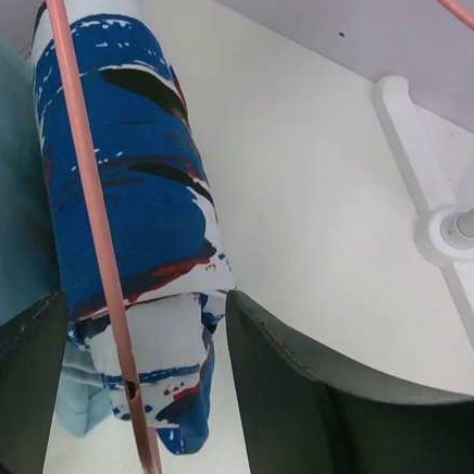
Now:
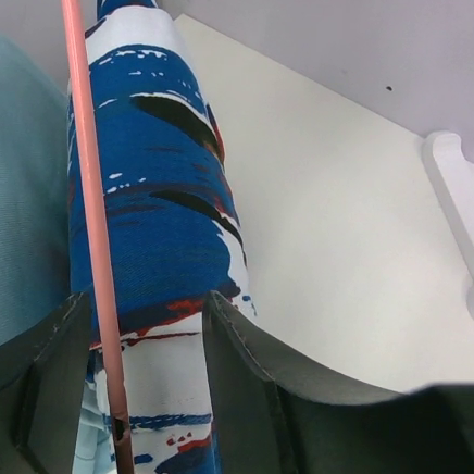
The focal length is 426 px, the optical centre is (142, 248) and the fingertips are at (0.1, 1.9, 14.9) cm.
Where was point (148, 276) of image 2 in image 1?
[133, 247]
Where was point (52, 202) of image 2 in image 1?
[25, 175]
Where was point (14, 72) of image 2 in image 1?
out of view
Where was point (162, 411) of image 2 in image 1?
[157, 367]
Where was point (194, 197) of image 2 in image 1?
[168, 166]
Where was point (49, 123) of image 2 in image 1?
[12, 93]
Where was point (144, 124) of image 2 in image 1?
[115, 98]
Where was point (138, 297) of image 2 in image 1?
[126, 267]
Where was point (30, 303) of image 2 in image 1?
[20, 279]
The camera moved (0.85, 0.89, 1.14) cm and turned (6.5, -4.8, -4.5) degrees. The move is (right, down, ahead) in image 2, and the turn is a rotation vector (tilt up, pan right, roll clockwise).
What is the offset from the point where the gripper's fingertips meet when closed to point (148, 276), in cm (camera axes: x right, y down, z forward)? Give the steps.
Same point in image 1: (133, 247)
Lens distortion: small
Corrected for the turn = (133, 247) rotated by (-6.5, 4.8, 4.5) degrees = (167, 296)
Shift in y = 296 - 276 = 20 px
Pixels from centre = 296 - 248 = 48 px
Depth = (focal length * move down - pixels from centre * move ahead) / shift = (426 * 0.89 - 48 * 1.14) / 20 = (379.14 - 54.72) / 20 = 324.42 / 20 = 16.2 cm
Right of the camera = (x - centre x) * depth / focal length = (148 - 142) * 16.2 / 426 = 0.2 cm
Down from the camera = (y - centre y) * depth / focal length = (276 - 248) * 16.2 / 426 = 1.1 cm
Offset = (right, down, depth) - fingertips = (0.2, 1.1, 16.2) - (0.1, 1.9, 14.9) = (0.1, -0.8, 1.3) cm
Would the fingertips close on that exact spot? maybe
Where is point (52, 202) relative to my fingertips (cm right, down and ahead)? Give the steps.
Same point in image 1: (25, 175)
Lens distortion: small
Corrected for the turn = (25, 175) rotated by (-6.5, 4.8, 4.5) degrees = (68, 218)
Shift in x = 68 - 52 = 16 px
Pixels from centre = 68 - 142 = -74 px
Depth = (focal length * move right - pixels from centre * move ahead) / shift = (426 * 0.85 - (-74) * 1.14) / 16 = (362.1 - (-84.36)) / 16 = 446.46 / 16 = 27.9 cm
Right of the camera = (x - centre x) * depth / focal length = (52 - 142) * 27.9 / 426 = -5.9 cm
Down from the camera = (y - centre y) * depth / focal length = (202 - 248) * 27.9 / 426 = -3.0 cm
Offset = (right, down, depth) - fingertips = (-5.9, -3.0, 27.9) - (0.1, 1.9, 14.9) = (-6.0, -4.9, 13.0) cm
Would the fingertips close on that exact spot? no
